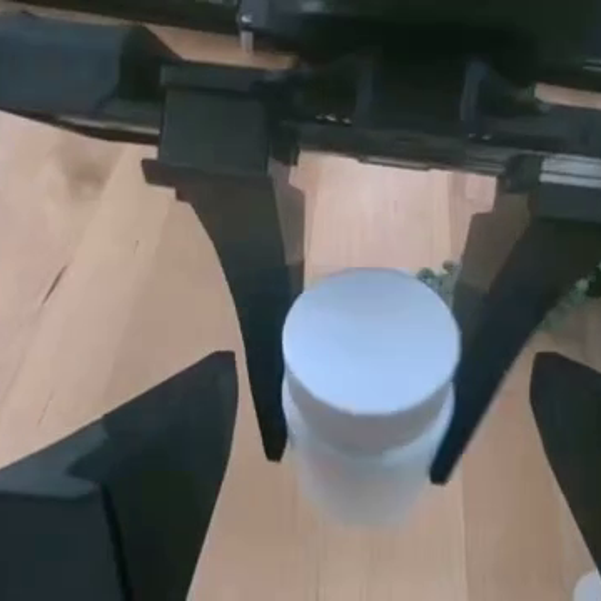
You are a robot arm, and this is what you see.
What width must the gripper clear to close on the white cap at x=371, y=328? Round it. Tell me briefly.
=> Maybe 3 cm.
